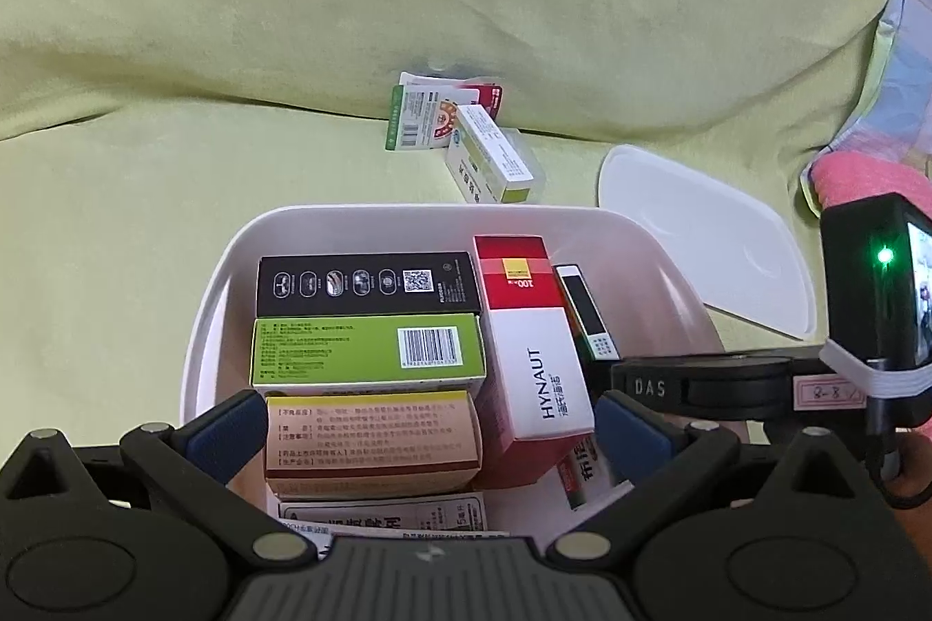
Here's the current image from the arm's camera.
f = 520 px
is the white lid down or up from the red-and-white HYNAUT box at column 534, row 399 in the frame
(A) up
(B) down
A
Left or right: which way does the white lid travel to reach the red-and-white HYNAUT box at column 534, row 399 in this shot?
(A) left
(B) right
A
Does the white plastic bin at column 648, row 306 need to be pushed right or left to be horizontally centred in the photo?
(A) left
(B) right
A
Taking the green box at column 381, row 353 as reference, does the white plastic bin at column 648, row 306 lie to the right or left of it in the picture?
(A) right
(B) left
A
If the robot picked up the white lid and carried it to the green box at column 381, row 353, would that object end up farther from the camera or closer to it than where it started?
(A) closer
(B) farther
A
